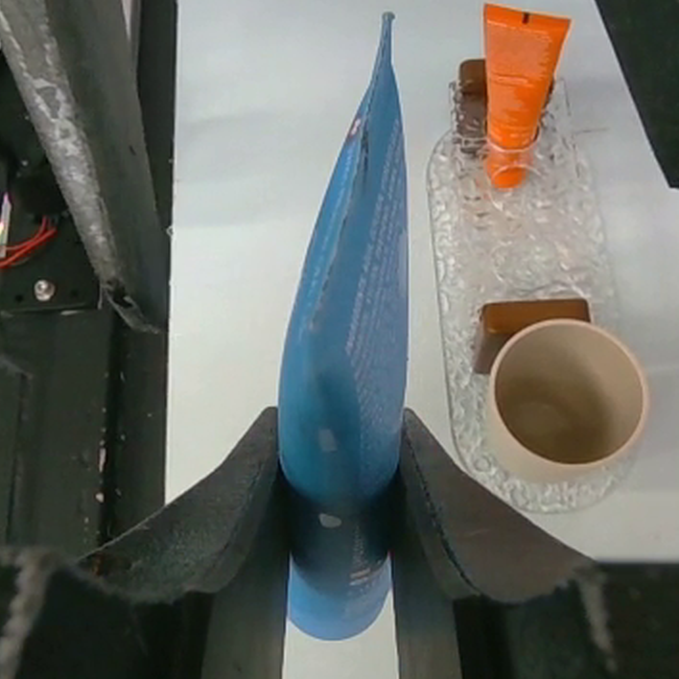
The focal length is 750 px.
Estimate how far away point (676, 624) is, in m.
0.033
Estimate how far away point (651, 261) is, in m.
0.513
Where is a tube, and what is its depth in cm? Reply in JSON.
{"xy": [522, 41], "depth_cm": 39.6}
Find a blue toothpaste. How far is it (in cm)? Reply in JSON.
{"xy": [344, 357], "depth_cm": 8.9}
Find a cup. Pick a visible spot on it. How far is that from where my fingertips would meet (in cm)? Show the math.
Where the fingertips would meet: pixel (340, 423), depth ≈ 14.9 cm
Cup: pixel (570, 390), depth ≈ 44.1 cm
Forward = object depth - fingertip depth = 44.1 - 14.9 = 29.2 cm
Right of the fingertips ≈ 13.3 cm
Down from the fingertips ≈ 1.4 cm
Straight-line distance = √(forward² + right² + down²) = √(29.2² + 13.3² + 1.4²) = 32.1 cm
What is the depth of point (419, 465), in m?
0.109
